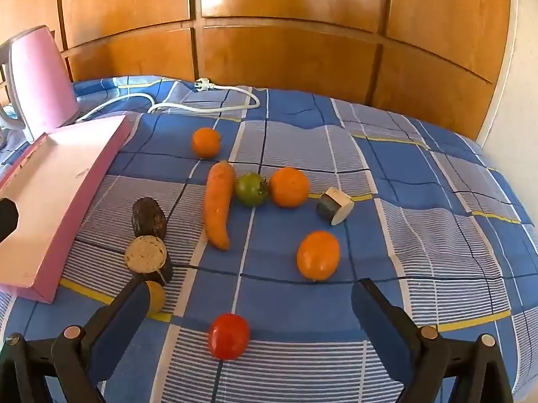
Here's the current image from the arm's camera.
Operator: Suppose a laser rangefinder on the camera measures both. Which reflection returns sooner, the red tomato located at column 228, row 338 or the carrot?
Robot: the red tomato
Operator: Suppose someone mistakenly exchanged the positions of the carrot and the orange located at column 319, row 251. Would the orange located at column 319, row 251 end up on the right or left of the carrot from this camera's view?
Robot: left
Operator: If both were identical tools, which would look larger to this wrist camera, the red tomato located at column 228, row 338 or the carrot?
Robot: the red tomato
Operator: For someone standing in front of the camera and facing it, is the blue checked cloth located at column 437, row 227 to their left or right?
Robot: left
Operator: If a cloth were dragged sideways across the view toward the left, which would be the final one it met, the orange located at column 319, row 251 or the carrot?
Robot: the carrot
